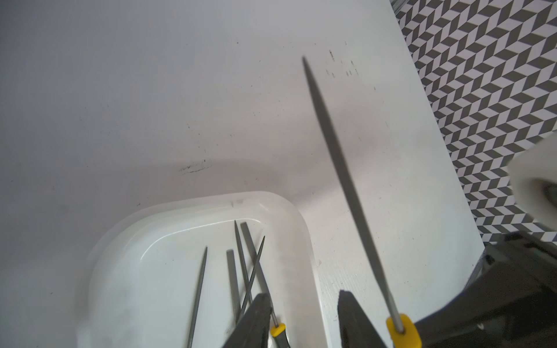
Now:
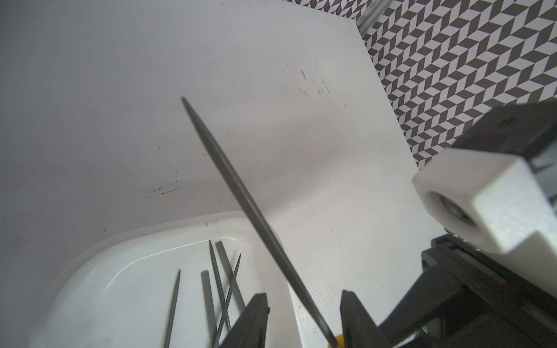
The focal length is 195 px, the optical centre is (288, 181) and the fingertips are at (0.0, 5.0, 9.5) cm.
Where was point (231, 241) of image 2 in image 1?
[255, 223]
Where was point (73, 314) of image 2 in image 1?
[109, 283]
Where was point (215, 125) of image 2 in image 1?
[243, 106]
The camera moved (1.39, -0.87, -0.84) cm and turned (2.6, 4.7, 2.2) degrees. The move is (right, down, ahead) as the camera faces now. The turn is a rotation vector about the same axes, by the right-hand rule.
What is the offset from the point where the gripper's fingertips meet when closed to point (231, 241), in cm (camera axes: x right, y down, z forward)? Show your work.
Same point in image 1: (255, 223)
Lens distortion: small
With the camera's turn undone = (255, 223) rotated by (-2.6, -4.7, -2.2) degrees = (240, 235)
Parallax in x = 240 − 231 = 9 px, too small to triangulate
Depth by eye ≈ 25.2 cm
Right of the camera ≈ -7.5 cm
Down from the camera ≈ 7.3 cm
Offset = (right, down, depth) − fingertips = (-7.5, 7.3, 25.2) − (0.0, 5.0, 9.5) = (-7.5, 2.3, 15.7) cm
Between the fingers? no
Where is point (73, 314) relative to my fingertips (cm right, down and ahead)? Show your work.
Same point in image 1: (109, 283)
Lens distortion: small
With the camera's turn undone = (109, 283) rotated by (-2.6, -4.7, -2.2) degrees = (76, 312)
Parallax in x = 76 − 73 = 3 px, too small to triangulate
Depth by eye ≈ 16.6 cm
Right of the camera ≈ -18.5 cm
Down from the camera ≈ 10.6 cm
Offset = (right, down, depth) − fingertips = (-18.5, 10.6, 16.6) − (0.0, 5.0, 9.5) = (-18.5, 5.6, 7.1) cm
Between the fingers? no
